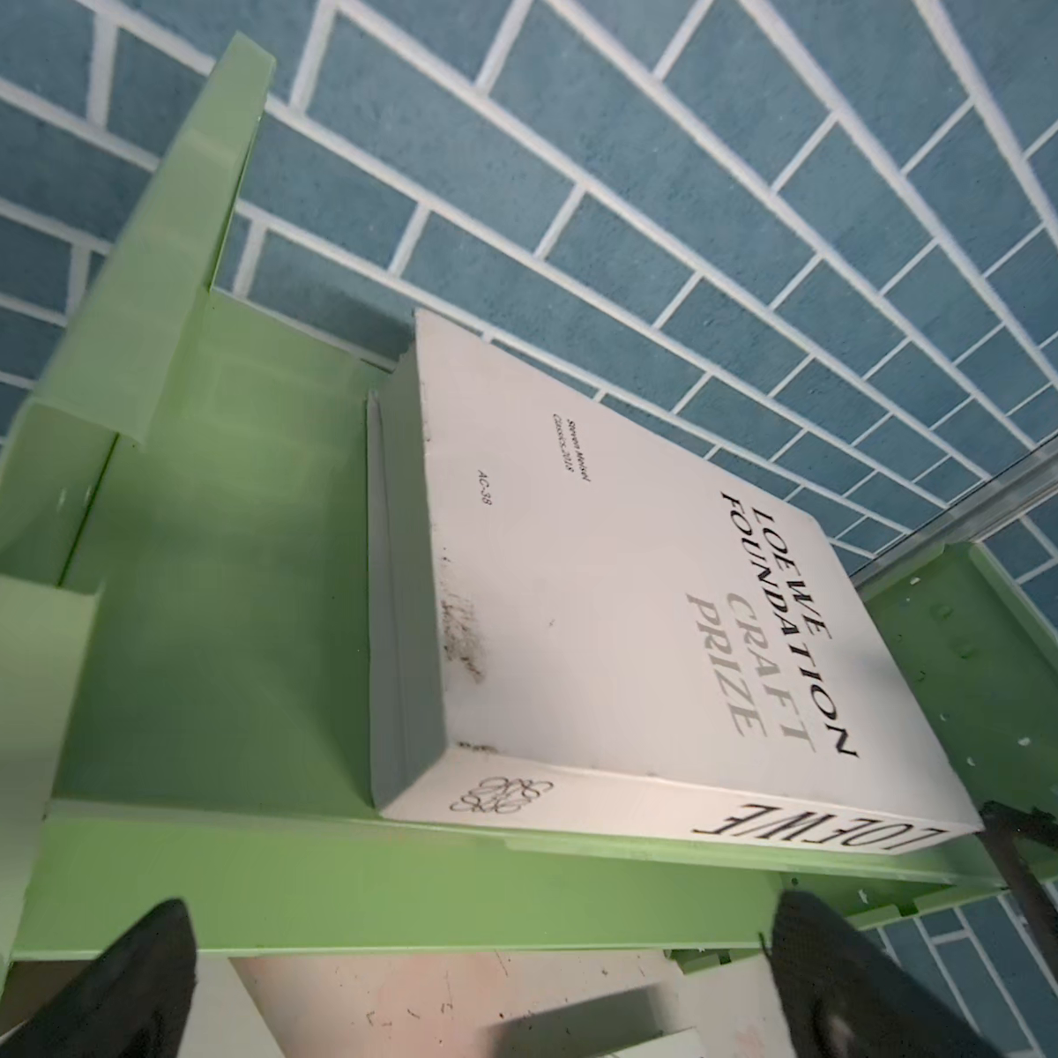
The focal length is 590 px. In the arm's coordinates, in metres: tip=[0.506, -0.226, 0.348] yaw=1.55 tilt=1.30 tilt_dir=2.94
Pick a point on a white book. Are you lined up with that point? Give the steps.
White book: at (630, 663)
Where the gripper would land, going straight down: (410, 958)
Offset right in the picture ≈ 0.067 m
Offset up in the picture ≈ 0.083 m
Picture right, in the arm's axes = (cos(yaw), sin(yaw)) = (cos(1.55), sin(1.55)) = (0.021, 1.000)
Picture up, in the arm's axes = (-sin(yaw), cos(yaw)) = (-1.000, 0.021)
Move = offset right × picture right + offset up × picture up = 0.067 × (0.021, 1.000) + 0.083 × (-1.000, 0.021) = (-0.082, 0.069) m
Goal = tip + move = (0.506, -0.226) + (-0.082, 0.069) = (0.424, -0.157) m
Distance to move = √((-0.082)² + 0.069²) = 0.107 m
Lined up (within 0.02 m)? 0.107 ≥ 0.02, so no
